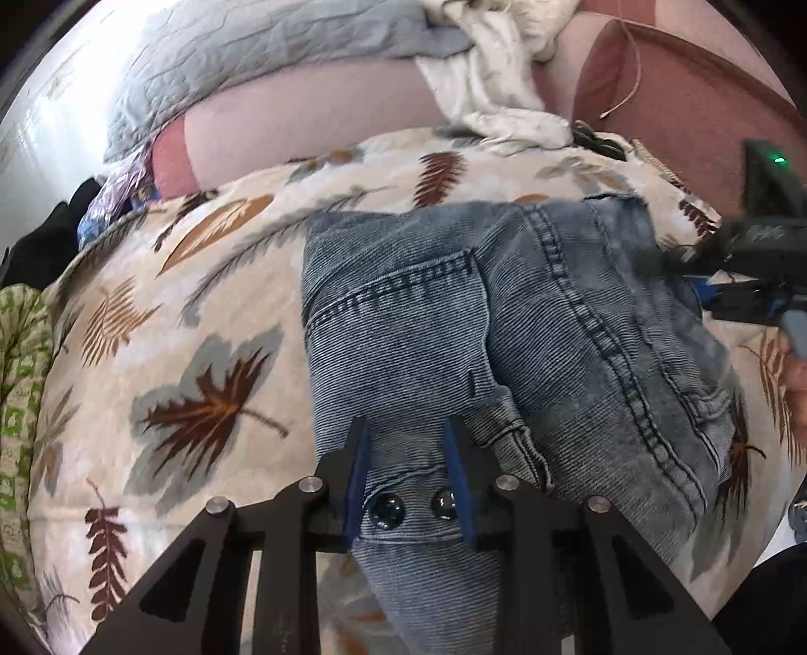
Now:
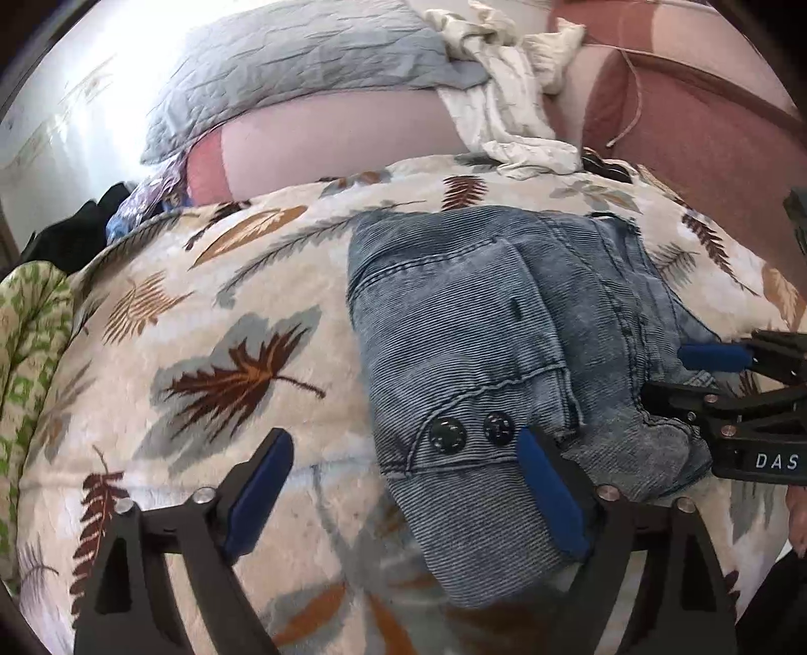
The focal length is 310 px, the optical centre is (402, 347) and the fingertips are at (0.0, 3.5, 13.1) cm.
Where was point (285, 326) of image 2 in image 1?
[247, 350]
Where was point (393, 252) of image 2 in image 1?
[346, 274]
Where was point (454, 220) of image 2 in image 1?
[413, 229]
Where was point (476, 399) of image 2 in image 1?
[426, 476]
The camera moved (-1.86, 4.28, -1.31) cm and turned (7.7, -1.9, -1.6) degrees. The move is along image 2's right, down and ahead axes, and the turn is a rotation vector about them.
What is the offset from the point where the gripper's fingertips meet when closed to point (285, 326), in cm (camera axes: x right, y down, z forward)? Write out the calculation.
Same point in image 1: (247, 350)
Lens distortion: small
With the camera's turn undone = (247, 350) rotated by (-7.7, 1.9, 1.6) degrees = (258, 387)
Parallax in y = 387 - 326 = 61 px
Pixels from centre = 387 - 347 = 40 px
Depth = (focal length * move down - pixels from centre * move ahead) / parallax = (310 * 4.28 - 40 * (-1.31)) / 61 = (1326.8 - (-52.4)) / 61 = 1379.2 / 61 = 22.6 cm
Right of the camera ~ -9.0 cm
Down from the camera ~ -1.6 cm
Offset = (right, down, depth) - fingertips = (-9.0, -1.6, 22.6) - (0.0, 3.5, 13.1) = (-9.0, -5.1, 9.5) cm
Would the fingertips close on that exact spot? no
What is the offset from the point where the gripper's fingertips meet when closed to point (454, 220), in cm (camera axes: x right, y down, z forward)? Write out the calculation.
Same point in image 1: (413, 229)
Lens distortion: too large to triangulate
Estimated depth ~ 18.0 cm
Right of the camera ~ 3.2 cm
Down from the camera ~ -7.9 cm
Offset = (right, down, depth) - fingertips = (3.2, -7.9, 18.0) - (0.0, 3.5, 13.1) = (3.2, -11.4, 4.9) cm
Would the fingertips close on that exact spot? no
